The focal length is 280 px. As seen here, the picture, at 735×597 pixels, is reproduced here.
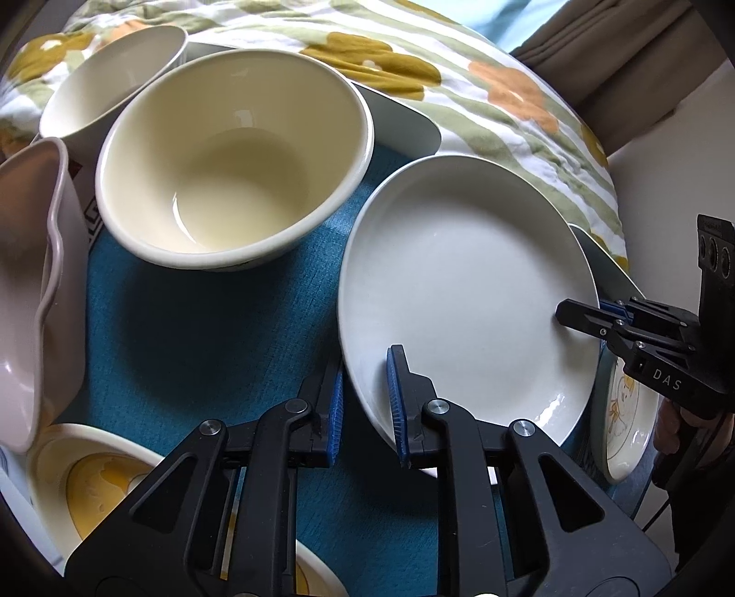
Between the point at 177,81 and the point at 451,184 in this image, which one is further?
the point at 451,184

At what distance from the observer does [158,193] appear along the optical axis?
10.0 centimetres

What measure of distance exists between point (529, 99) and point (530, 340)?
0.77 meters

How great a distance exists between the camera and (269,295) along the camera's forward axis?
129mm

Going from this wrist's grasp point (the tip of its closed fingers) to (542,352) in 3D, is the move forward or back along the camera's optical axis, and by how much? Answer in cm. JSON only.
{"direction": "forward", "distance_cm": 2.2}

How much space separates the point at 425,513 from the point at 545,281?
0.17 m

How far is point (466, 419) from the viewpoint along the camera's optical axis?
0.229 feet

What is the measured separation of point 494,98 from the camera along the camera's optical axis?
0.51m

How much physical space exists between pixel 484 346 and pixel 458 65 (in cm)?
69.8

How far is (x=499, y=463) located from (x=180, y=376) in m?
0.13

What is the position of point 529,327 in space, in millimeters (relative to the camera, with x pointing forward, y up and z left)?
(157, -27, -103)

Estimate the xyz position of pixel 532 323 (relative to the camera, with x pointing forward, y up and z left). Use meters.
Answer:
(0.159, -0.025, -0.106)

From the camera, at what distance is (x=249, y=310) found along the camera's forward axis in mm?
125

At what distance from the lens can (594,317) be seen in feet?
0.45

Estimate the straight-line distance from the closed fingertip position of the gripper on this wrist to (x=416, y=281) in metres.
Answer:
0.05

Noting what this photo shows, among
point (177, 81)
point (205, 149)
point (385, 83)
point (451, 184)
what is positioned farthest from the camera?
point (385, 83)

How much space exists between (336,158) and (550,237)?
0.15 m

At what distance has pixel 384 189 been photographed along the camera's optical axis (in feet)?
0.41

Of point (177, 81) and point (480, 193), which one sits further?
point (480, 193)

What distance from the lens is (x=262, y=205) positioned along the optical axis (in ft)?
0.42

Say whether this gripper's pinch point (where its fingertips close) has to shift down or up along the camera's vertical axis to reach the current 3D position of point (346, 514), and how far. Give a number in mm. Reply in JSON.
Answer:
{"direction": "down", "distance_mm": 82}

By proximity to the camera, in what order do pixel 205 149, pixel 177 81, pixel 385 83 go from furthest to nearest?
pixel 385 83, pixel 205 149, pixel 177 81

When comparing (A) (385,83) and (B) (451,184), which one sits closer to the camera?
(B) (451,184)

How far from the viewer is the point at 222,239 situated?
120 millimetres

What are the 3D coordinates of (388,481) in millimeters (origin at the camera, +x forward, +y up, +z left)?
(119, -101, -10)

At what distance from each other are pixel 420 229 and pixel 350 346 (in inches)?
2.93

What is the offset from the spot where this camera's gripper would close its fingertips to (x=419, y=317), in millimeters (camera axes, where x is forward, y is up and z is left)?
(7, 19, -25)
